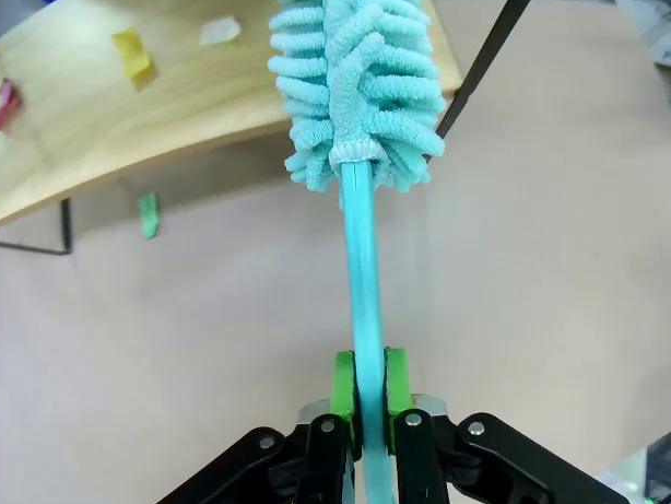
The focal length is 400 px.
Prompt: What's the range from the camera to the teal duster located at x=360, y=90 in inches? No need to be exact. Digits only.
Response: 5

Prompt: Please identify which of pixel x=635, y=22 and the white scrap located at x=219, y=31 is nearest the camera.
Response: white scrap located at x=219, y=31

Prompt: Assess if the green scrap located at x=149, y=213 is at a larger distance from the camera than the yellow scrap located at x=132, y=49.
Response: Yep.

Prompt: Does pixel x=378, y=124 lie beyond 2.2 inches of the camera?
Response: Yep.

